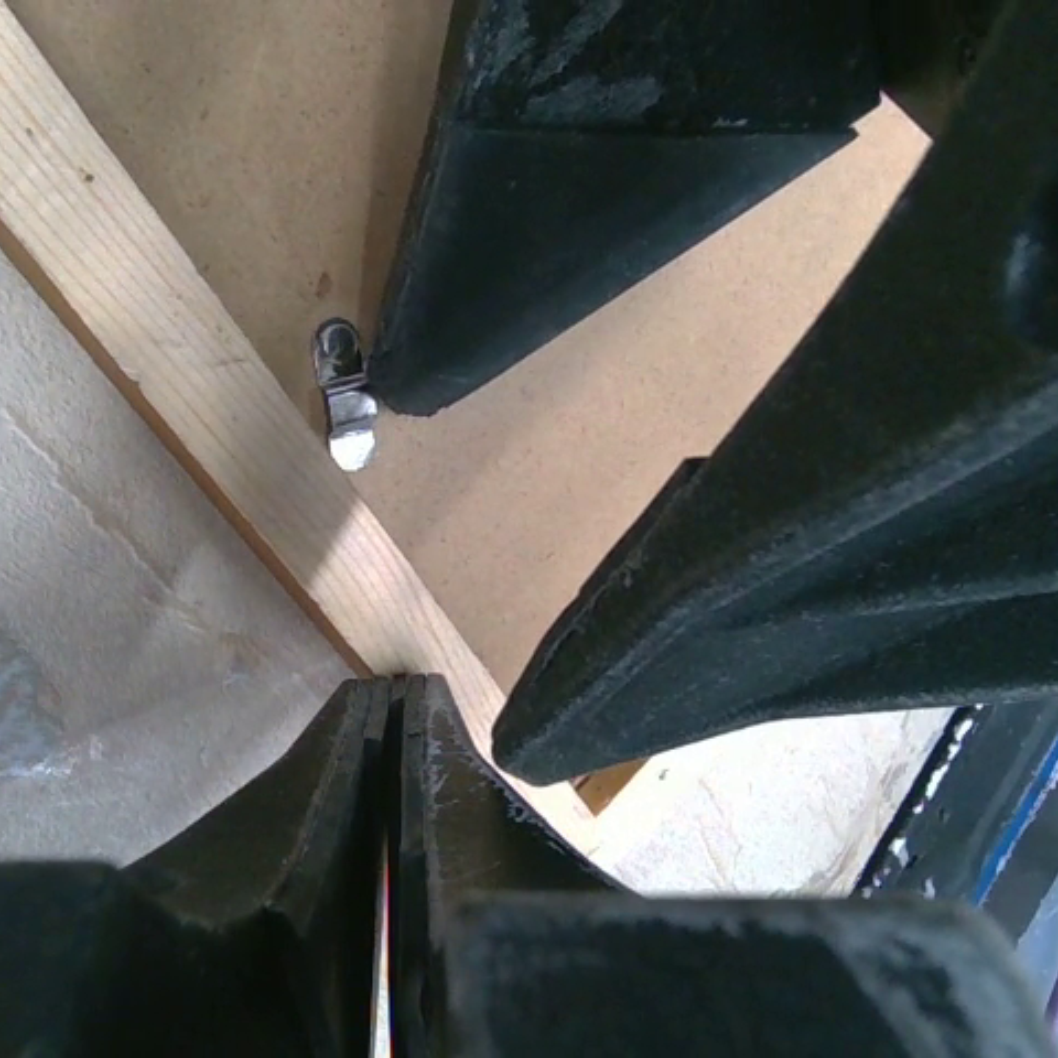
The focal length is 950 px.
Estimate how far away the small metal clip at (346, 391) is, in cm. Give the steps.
True size ≈ 2.3 cm
Edges: (333, 318), (360, 468)
Size in pixels = sqrt((360 - 333)^2 + (468 - 318)^2) = 152 px
Depth = focal length * true size / size in pixels = 950 * 2.3 / 152 = 14.4 cm
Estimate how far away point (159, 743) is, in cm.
15.1
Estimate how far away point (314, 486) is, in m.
0.131
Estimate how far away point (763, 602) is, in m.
0.081
